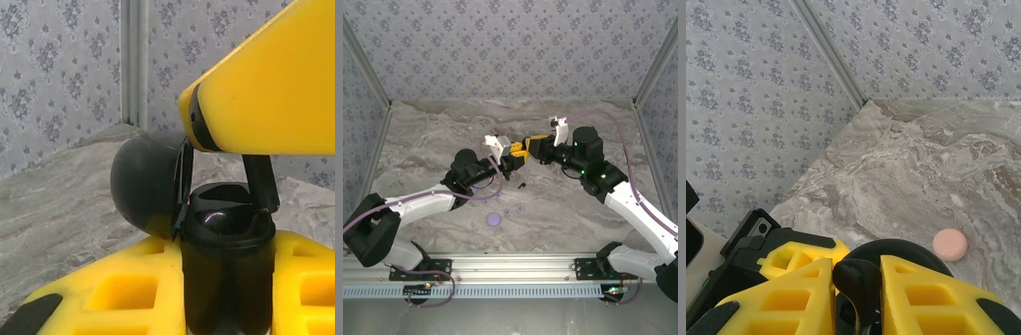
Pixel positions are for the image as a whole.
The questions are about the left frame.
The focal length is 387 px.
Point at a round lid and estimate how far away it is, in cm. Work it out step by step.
Location: (146, 186)
Edges: (145, 230), (154, 135)
Apparent span = sqrt((154 - 145)**2 + (230 - 135)**2) = 95 px
True span ~ 2.0 cm
Depth = focal length * true span / apparent span = 387 * 2.0 / 95 = 8.1 cm
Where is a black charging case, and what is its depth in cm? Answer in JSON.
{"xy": [228, 269], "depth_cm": 7.2}
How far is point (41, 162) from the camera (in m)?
0.634
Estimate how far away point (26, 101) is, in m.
0.616
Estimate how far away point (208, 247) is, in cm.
7.3
